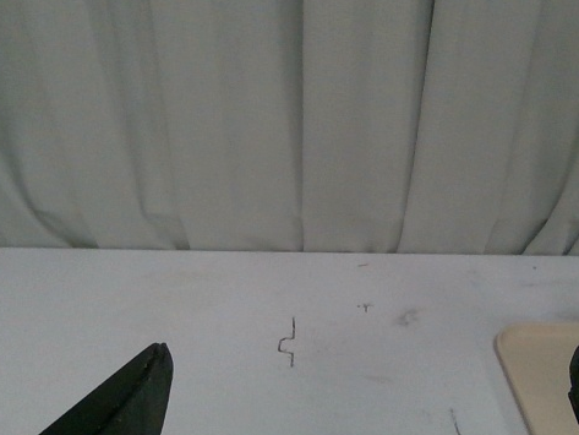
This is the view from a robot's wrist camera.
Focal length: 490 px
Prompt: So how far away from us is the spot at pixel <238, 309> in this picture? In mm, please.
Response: 522 mm.

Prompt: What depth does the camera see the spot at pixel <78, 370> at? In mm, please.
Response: 452 mm.

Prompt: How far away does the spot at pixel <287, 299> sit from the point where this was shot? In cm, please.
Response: 53.4 cm.

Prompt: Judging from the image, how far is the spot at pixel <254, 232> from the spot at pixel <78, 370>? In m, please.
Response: 0.242 m.

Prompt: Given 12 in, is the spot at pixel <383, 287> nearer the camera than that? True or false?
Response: False.

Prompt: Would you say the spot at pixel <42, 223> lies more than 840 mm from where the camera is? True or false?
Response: False.

